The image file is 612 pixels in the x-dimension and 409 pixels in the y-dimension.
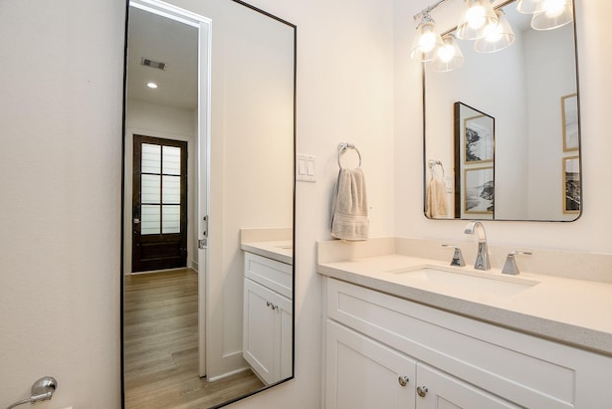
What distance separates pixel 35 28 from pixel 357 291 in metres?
1.32

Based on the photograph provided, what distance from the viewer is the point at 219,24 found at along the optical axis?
1.08 m

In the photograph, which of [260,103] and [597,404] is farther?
[260,103]

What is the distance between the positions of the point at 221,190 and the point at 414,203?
1.04 metres

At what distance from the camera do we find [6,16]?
75 cm

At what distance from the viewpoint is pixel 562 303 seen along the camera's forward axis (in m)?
0.77

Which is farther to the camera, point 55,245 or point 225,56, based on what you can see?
point 225,56

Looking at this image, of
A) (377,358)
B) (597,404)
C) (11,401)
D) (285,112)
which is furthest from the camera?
(285,112)

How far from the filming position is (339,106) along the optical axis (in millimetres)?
1431

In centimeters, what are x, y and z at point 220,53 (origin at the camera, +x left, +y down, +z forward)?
(33, -58, 108)

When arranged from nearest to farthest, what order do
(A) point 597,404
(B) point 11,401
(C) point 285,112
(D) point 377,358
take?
1. (A) point 597,404
2. (B) point 11,401
3. (D) point 377,358
4. (C) point 285,112

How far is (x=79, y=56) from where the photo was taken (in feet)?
2.72

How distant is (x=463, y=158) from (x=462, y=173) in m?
0.07

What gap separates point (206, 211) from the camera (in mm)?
1061

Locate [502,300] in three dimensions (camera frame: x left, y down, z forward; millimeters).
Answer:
(-554, 270, 791)

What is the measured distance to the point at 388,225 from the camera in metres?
1.64

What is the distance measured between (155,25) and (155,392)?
3.98 feet

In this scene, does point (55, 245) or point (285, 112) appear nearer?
point (55, 245)

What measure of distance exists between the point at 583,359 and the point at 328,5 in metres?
1.63

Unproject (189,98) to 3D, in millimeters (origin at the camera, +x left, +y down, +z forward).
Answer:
(424, -388, 1032)

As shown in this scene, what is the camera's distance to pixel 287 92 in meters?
1.24

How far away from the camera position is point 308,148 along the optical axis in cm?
132

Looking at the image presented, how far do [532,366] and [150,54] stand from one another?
1407 millimetres
